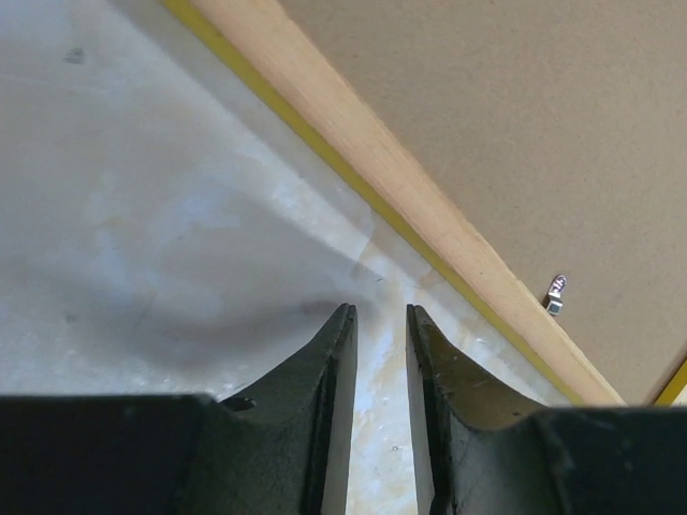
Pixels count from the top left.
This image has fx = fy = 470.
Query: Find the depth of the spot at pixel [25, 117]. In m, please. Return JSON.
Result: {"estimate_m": 0.110}
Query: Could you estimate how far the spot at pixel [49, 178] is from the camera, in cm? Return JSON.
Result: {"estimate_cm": 11.5}
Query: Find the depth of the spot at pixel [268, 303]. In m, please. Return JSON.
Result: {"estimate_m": 0.145}
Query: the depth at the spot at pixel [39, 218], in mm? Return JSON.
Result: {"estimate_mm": 116}
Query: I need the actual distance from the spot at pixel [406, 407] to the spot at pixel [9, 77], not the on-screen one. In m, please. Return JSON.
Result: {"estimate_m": 0.156}
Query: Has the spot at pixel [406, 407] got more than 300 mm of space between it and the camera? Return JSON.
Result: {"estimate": false}
